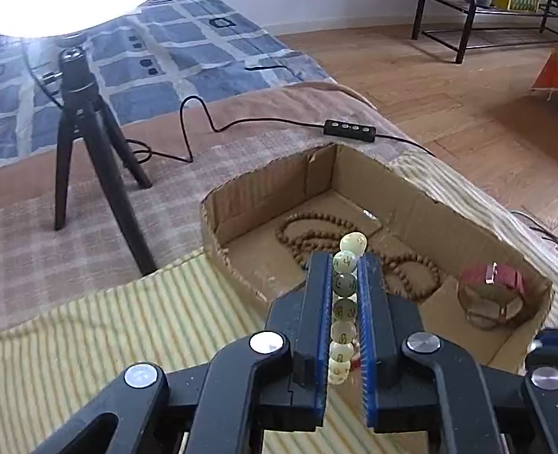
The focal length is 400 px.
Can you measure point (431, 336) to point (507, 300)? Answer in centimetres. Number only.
26.9
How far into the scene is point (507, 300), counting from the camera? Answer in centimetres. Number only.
29.7
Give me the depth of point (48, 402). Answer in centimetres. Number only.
25.7
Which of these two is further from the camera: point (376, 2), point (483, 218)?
point (376, 2)
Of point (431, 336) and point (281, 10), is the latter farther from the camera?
yep
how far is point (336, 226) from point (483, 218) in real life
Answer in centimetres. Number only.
16.8
